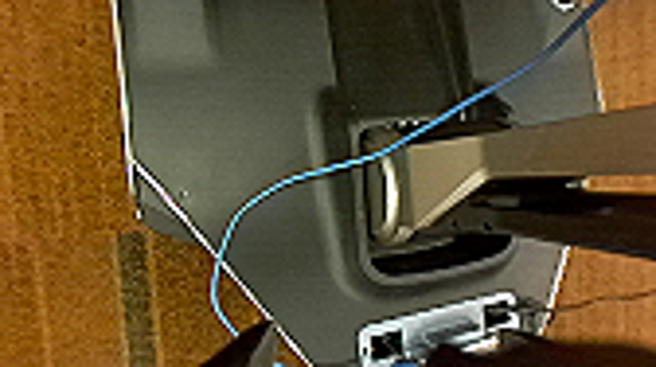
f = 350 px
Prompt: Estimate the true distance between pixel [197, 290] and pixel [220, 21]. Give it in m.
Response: It comes to 0.476m.

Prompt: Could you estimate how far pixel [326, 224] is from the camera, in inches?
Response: The camera is 15.5in from pixel [326, 224].

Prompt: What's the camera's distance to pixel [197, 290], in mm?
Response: About 651mm.

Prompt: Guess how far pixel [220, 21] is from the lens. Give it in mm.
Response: The depth is 385mm.

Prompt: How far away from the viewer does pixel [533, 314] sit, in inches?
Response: 18.3in from the camera.

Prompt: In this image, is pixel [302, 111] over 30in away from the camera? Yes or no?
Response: no

